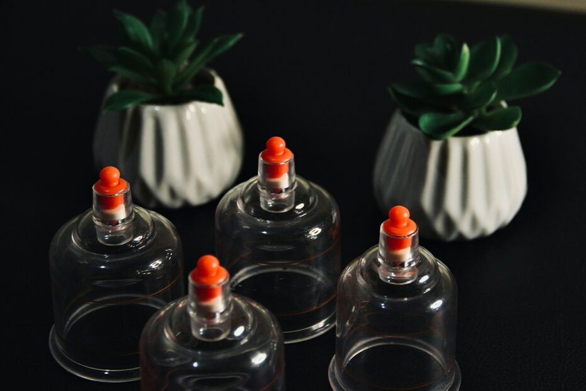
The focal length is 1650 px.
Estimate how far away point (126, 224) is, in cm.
70.7
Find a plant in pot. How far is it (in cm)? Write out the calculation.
Location: (459, 138)
Edge pixels: (432, 236), (487, 40)
Size in the image = sqrt((487 - 432)^2 + (236 - 40)^2) = 204 px
Actual size: about 9.5 cm
Depth = focal length * actual size / size in the image = 1650 * 9.5 / 204 = 76.8 cm
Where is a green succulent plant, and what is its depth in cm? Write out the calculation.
Location: (469, 86)
Edge pixels: (392, 97), (559, 72)
Size in the image = sqrt((559 - 392)^2 + (97 - 72)^2) = 169 px
Actual size: about 7.9 cm
Depth = focal length * actual size / size in the image = 1650 * 7.9 / 169 = 77.1 cm
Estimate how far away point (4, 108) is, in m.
0.871
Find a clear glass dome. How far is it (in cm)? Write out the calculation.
Location: (109, 282)
Edge pixels: (91, 379), (126, 182)
Size in the image = sqrt((126 - 91)^2 + (379 - 182)^2) = 200 px
Actual size: about 8.7 cm
Depth = focal length * actual size / size in the image = 1650 * 8.7 / 200 = 71.8 cm
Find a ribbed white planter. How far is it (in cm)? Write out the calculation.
Location: (451, 179)
Edge pixels: (375, 166), (525, 193)
Size in the image = sqrt((525 - 375)^2 + (193 - 166)^2) = 152 px
Actual size: about 7.1 cm
Depth = focal length * actual size / size in the image = 1650 * 7.1 / 152 = 77.1 cm
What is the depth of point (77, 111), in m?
0.870
